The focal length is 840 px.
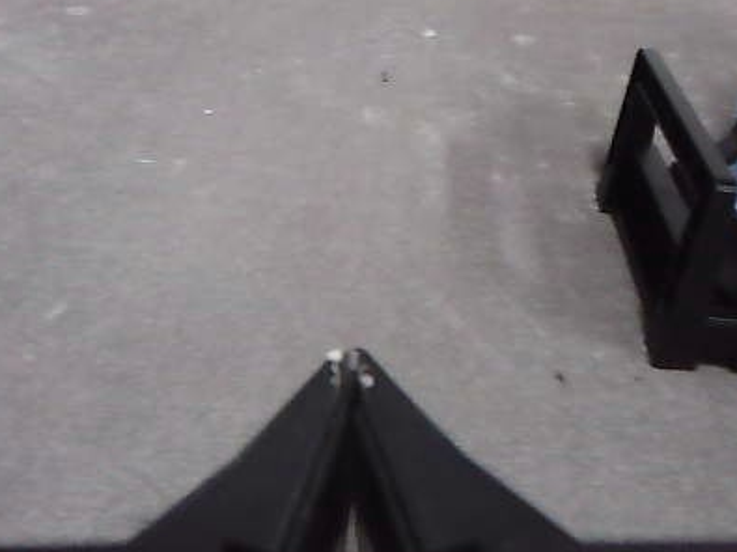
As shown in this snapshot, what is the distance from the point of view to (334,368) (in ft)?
0.40

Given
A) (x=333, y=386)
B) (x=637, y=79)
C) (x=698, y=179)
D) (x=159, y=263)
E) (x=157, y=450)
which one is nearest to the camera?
(x=333, y=386)

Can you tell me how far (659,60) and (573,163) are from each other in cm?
8.9

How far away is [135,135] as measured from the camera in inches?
16.98

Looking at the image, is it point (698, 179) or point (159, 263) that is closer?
point (698, 179)

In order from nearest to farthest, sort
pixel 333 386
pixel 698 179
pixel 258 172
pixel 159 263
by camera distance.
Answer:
pixel 333 386, pixel 698 179, pixel 159 263, pixel 258 172

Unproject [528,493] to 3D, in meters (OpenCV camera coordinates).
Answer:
(0.050, 0.068, 0.274)

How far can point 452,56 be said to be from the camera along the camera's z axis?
1.790 ft

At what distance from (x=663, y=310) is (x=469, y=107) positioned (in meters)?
0.21

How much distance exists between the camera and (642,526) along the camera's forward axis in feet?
0.88

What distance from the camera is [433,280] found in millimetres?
355

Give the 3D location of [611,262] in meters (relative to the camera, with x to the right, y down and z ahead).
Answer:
(0.107, -0.006, 0.378)

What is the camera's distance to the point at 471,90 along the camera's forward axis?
1.666ft

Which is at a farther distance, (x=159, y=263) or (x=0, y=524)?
(x=159, y=263)

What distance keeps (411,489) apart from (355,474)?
0.03 metres

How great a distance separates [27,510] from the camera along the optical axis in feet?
0.83

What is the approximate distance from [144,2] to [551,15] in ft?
0.97

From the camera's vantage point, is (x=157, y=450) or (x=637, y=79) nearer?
(x=157, y=450)

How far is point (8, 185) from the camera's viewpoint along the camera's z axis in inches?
15.19

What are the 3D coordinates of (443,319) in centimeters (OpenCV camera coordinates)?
(2.9, 1.7, 33.6)

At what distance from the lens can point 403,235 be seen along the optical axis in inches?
14.94

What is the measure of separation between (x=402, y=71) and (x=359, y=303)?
0.758 feet

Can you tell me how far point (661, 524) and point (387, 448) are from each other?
19.9 centimetres
